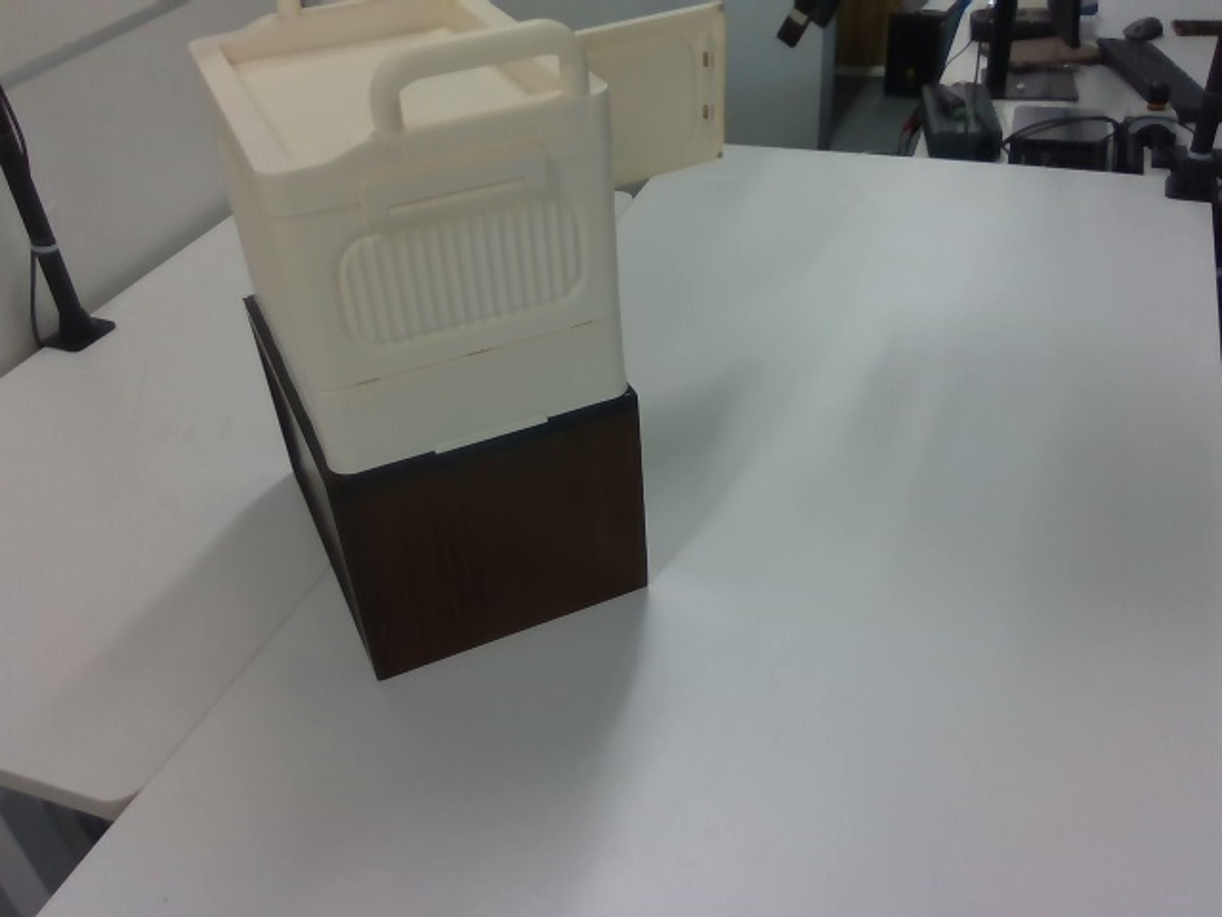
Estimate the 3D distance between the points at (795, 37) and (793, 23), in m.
0.013
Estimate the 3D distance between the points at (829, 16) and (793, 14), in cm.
10.2
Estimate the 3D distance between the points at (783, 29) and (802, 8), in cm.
3.7
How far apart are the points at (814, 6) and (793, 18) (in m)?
0.036
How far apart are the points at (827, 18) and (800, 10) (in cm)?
10.5
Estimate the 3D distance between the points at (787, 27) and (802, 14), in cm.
2.0
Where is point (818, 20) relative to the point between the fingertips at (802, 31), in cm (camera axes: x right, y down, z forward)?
2.1, -2.3, 3.0
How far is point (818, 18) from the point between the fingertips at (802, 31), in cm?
4.3
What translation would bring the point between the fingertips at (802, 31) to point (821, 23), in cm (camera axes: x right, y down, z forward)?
2.5, -1.9, 3.0
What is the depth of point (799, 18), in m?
1.138
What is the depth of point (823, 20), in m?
1.221
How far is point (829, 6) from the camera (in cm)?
121.2
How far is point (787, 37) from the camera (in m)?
1.148
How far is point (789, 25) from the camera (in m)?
1.141
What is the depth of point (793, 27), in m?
1.140
